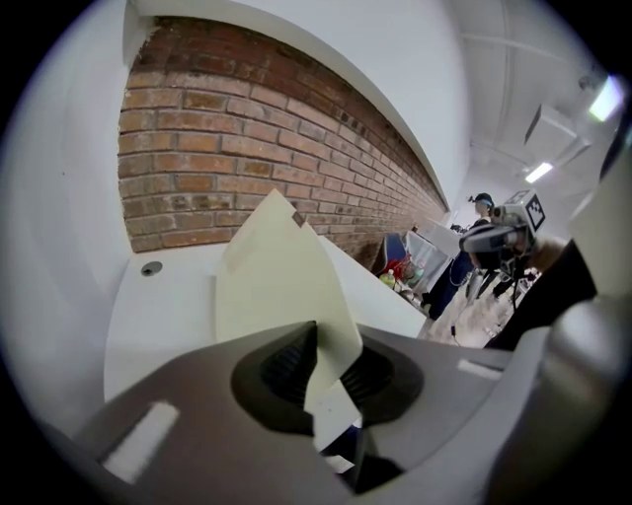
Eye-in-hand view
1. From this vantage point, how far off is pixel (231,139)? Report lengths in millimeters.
Roughly 331 mm from the viewpoint.
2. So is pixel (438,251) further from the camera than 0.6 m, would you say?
yes
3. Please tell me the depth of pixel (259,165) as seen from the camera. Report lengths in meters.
0.423 m from the camera.
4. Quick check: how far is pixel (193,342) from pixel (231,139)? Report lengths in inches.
Somewhere around 20.1 in.
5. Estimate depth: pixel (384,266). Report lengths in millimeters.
It's 958 mm away.
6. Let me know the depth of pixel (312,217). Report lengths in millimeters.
Depth: 683 mm.
